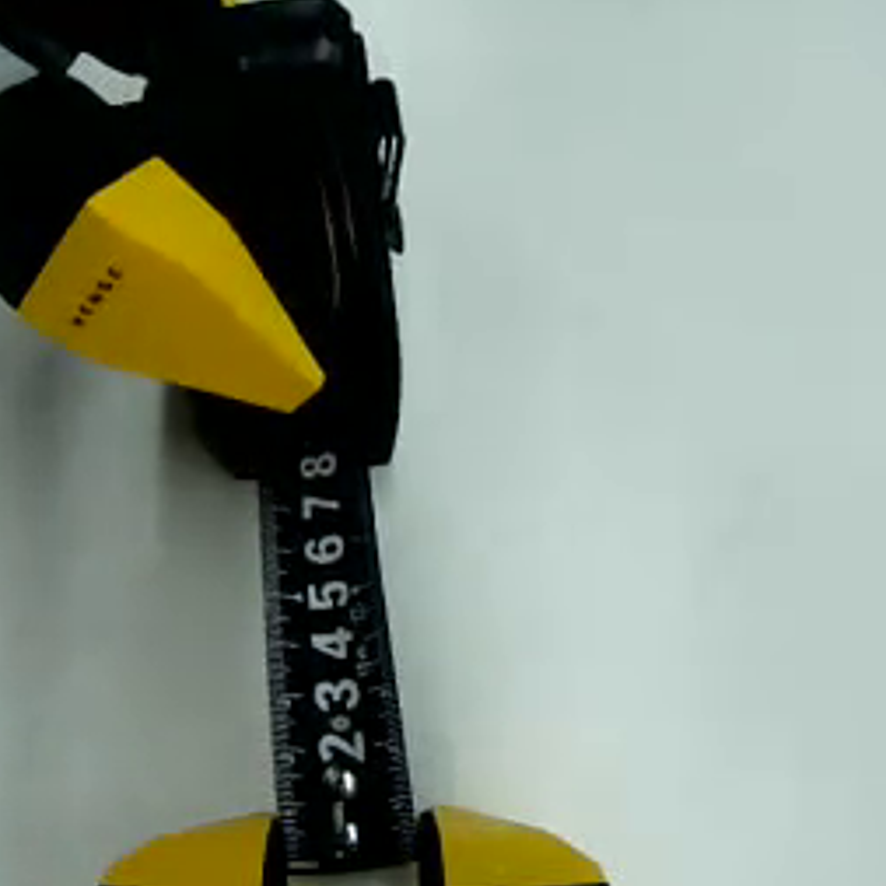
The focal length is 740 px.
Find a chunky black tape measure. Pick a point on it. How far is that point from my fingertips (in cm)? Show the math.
Where the fingertips would meet: pixel (382, 803), depth ≈ 12.5 cm
Chunky black tape measure: pixel (334, 695), depth ≈ 12.2 cm
Forward = object depth − fingertip depth = 12.2 − 12.5 = -0.3 cm
Right of the fingertips ≈ -0.8 cm
Down from the fingertips ≈ -2.3 cm
Straight-line distance = √(forward² + right² + down²) = √((-0.3)² + (-0.8)² + (-2.3)²) = 2.5 cm
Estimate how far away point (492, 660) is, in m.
0.140
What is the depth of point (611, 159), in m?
0.212
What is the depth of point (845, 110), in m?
0.220
